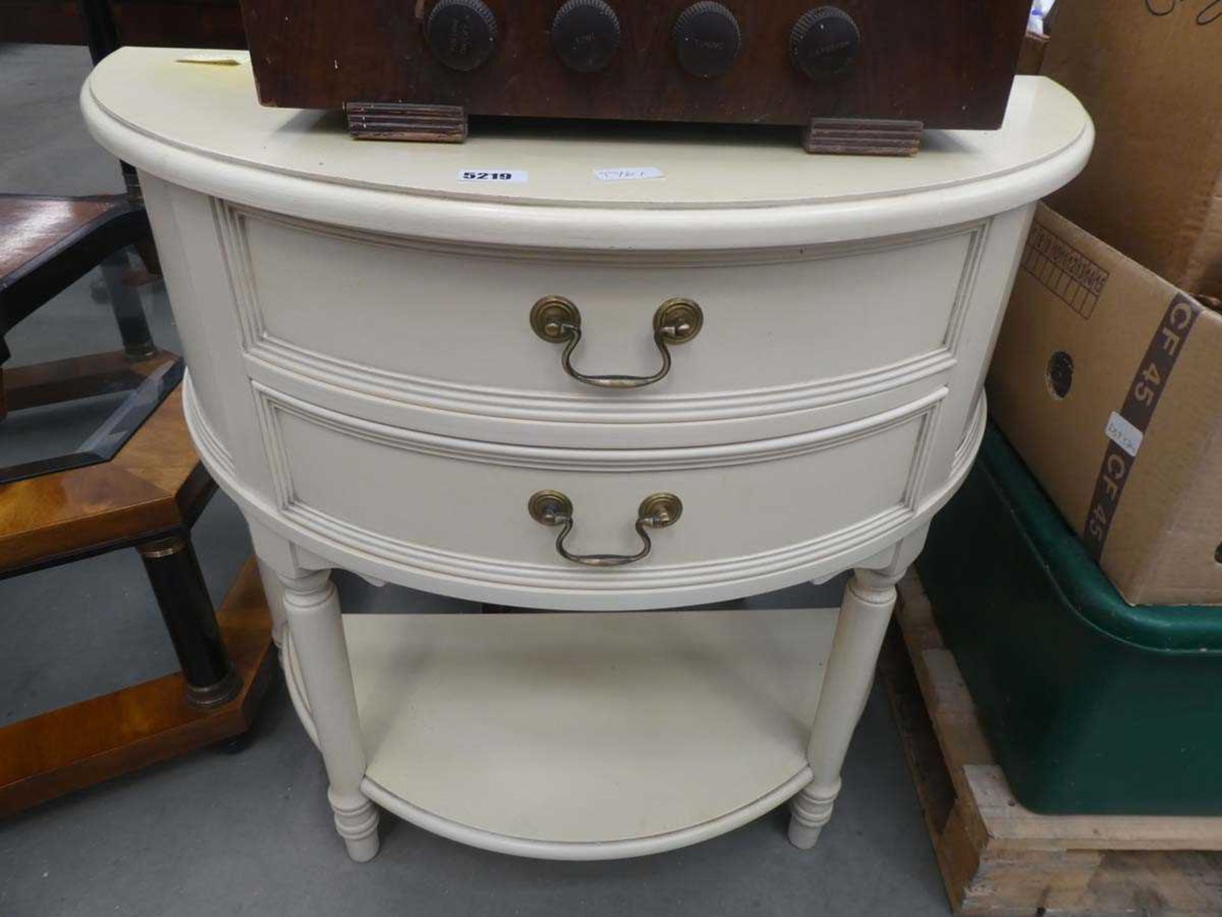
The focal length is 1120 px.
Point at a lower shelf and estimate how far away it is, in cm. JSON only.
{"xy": [584, 723], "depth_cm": 136.5}
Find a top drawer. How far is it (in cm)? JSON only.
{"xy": [508, 373], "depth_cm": 81.4}
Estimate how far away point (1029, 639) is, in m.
1.222
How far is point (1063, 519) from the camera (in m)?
1.198
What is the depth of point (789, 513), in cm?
91.2
